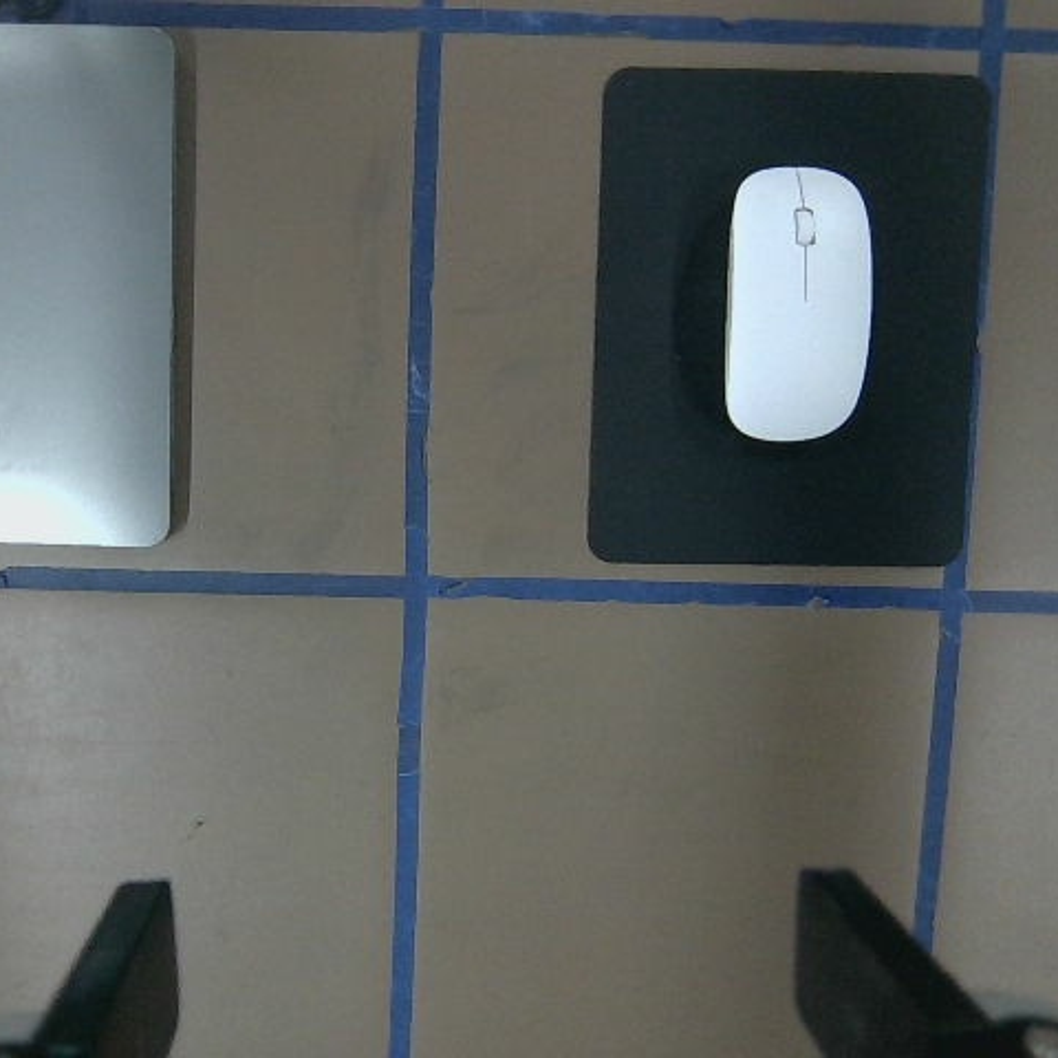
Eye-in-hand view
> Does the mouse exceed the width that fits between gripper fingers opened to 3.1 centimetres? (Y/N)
Y.
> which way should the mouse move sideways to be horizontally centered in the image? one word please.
Left.
